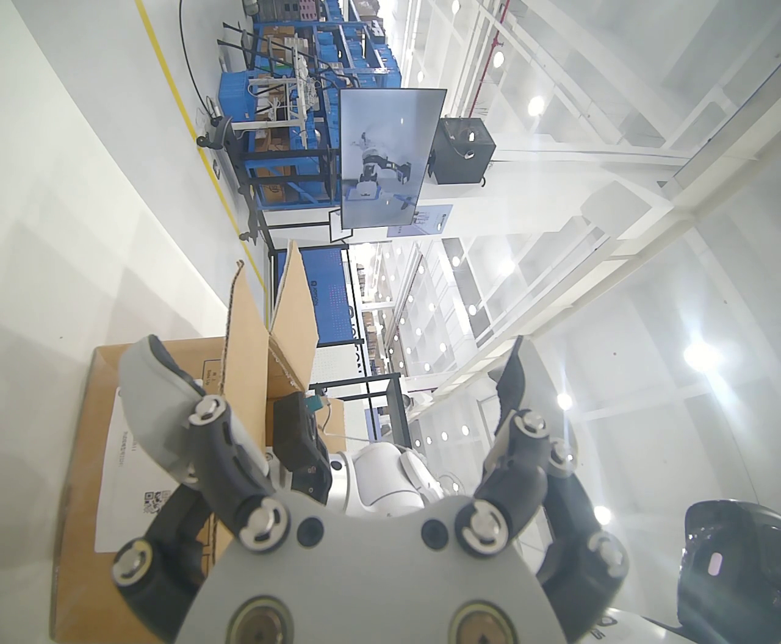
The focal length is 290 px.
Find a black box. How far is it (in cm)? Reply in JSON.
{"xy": [462, 152], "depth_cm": 328.6}
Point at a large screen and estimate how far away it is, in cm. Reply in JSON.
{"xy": [382, 159], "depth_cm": 265.8}
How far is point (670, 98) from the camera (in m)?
2.88
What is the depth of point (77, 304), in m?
0.24
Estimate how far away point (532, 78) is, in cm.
396.0
